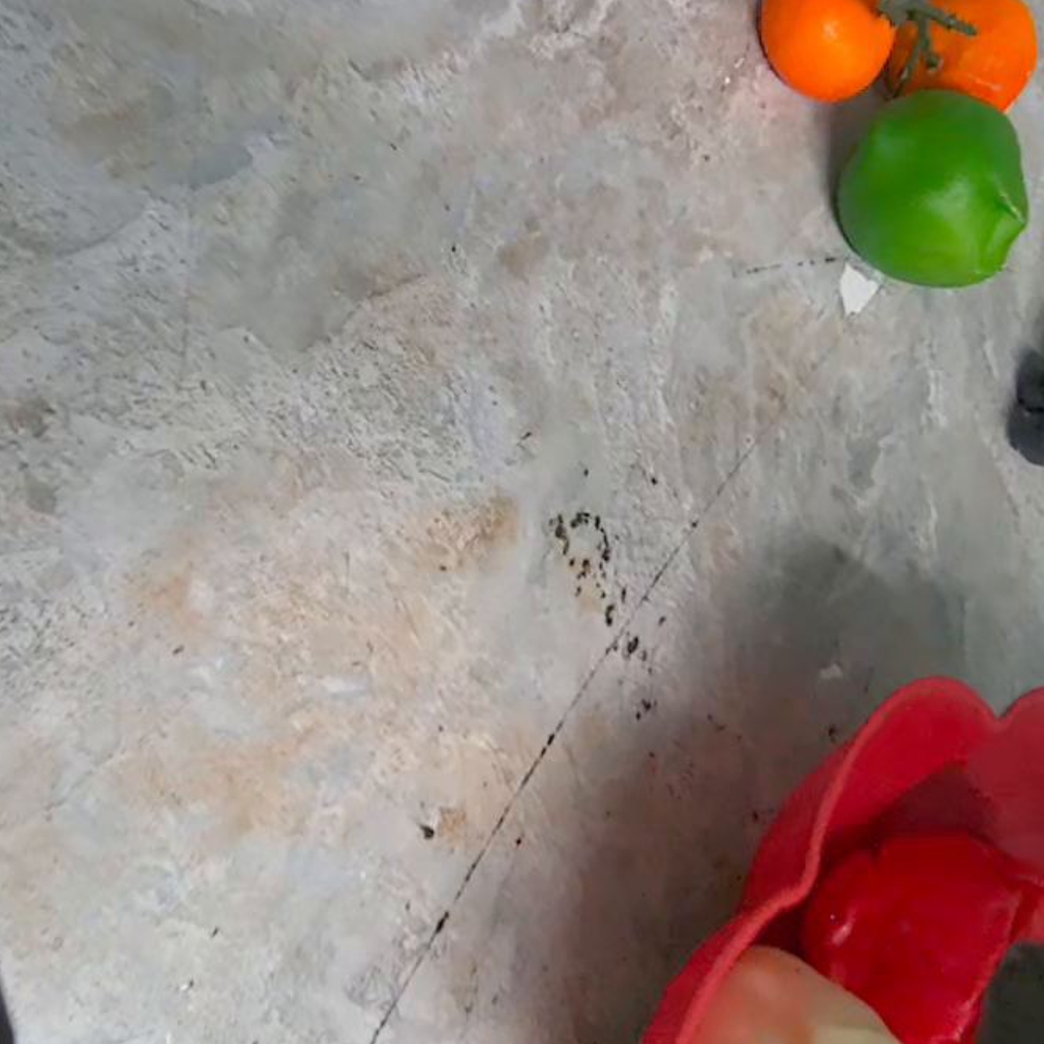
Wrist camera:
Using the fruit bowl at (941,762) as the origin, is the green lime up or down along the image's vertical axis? up
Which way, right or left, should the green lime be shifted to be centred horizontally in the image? left
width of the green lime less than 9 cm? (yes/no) yes
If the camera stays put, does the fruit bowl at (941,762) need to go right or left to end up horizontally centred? left
